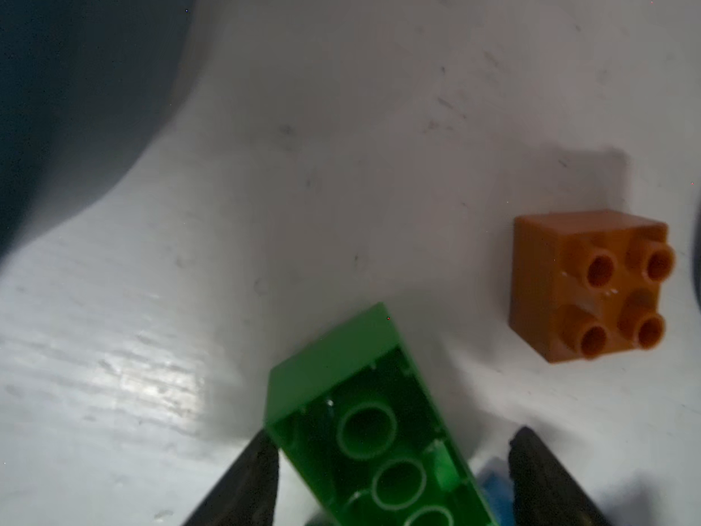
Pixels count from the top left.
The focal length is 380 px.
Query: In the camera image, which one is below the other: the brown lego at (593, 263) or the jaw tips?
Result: The jaw tips
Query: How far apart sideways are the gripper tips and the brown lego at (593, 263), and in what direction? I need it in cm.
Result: Right: 5cm
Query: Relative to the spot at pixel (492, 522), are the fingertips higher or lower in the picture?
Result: Higher
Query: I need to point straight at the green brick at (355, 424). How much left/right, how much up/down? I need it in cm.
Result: Left: 1cm / up: 1cm
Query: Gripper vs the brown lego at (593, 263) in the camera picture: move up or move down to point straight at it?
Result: Up
